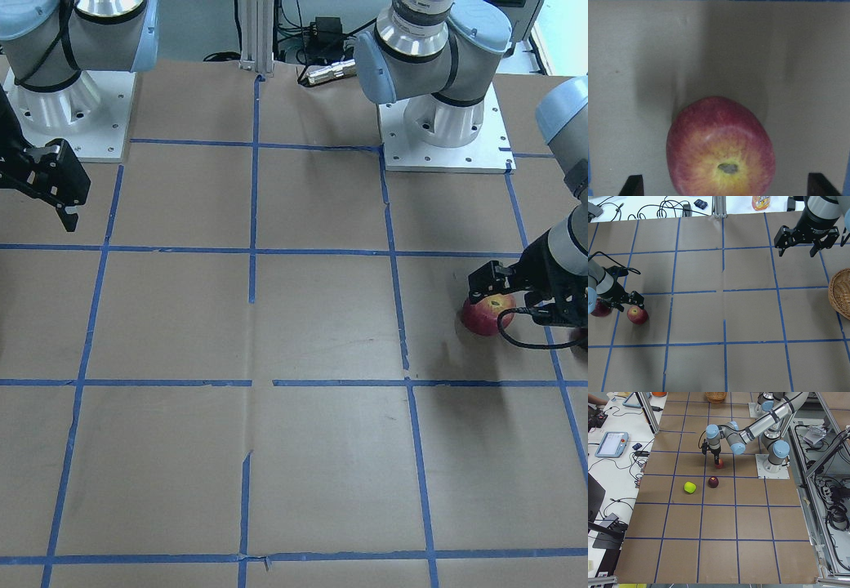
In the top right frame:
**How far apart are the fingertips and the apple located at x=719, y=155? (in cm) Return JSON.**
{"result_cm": 1.4}

